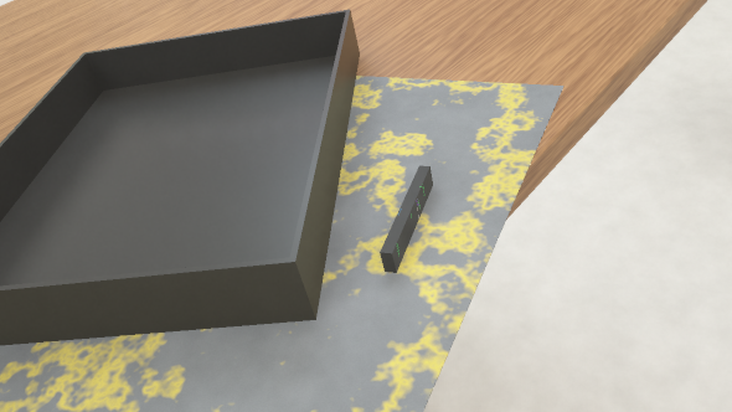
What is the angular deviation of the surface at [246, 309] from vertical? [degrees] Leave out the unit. 0
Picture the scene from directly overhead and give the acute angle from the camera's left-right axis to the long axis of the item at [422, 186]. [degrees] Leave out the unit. 70
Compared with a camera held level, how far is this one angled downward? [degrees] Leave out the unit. 38
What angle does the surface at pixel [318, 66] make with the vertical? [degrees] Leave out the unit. 90
